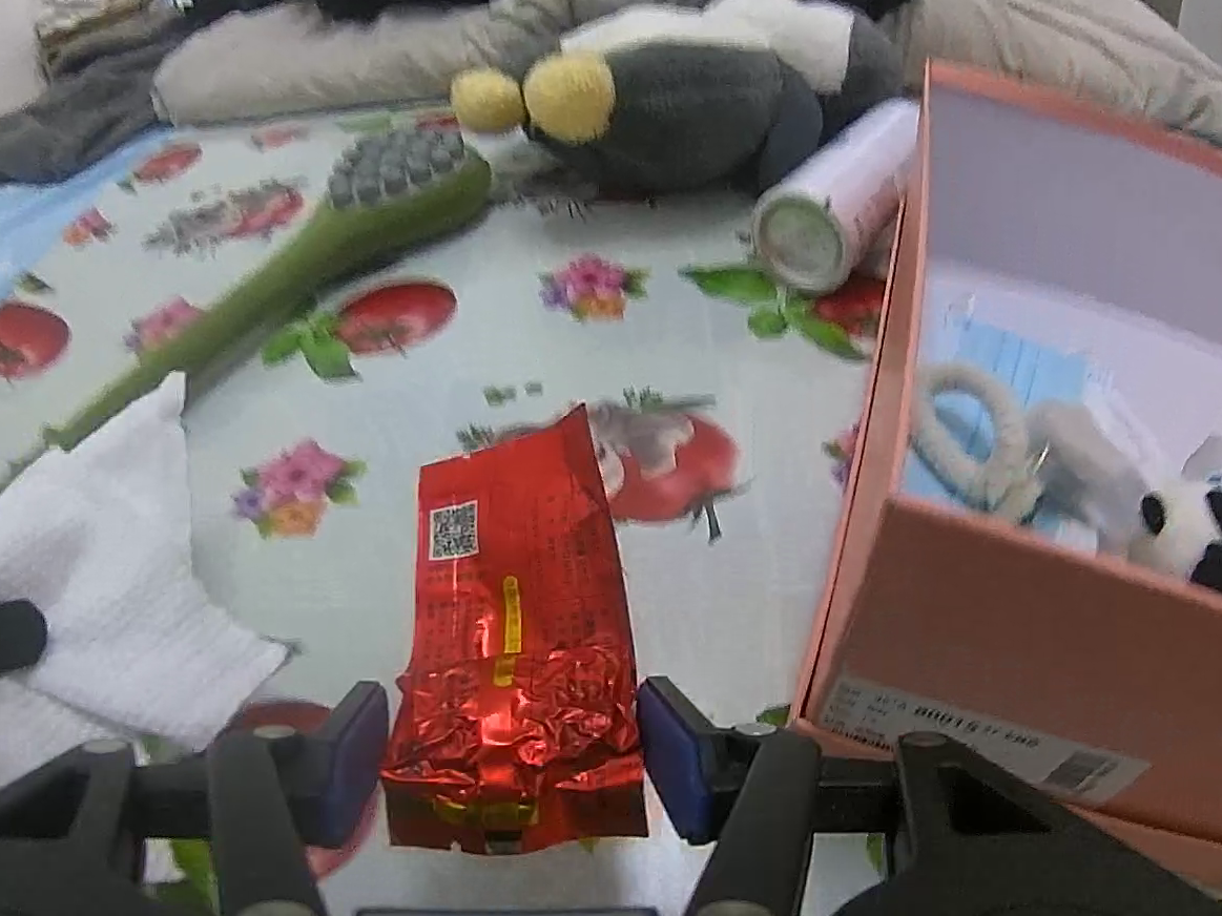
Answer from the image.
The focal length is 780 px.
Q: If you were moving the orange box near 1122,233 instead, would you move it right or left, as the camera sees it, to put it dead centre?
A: Left.
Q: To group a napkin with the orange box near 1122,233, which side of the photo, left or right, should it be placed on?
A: Right.
